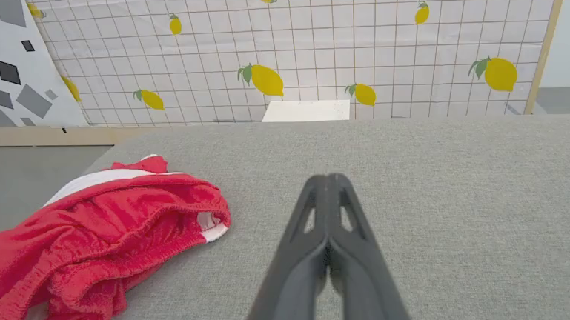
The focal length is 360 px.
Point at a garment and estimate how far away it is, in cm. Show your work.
Pixel: (133, 212)
Opposite edges: (42, 208), (121, 311)
Apparent size = √((121 - 42)² + (311 - 208)²) = 130 px
True size ≈ 9.3 cm
Distance = focal length × true size / apparent size = 360 × 9.3 / 130 = 25.8 cm
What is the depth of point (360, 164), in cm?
37.4
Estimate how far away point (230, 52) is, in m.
0.929
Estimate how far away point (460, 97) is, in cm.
94.3
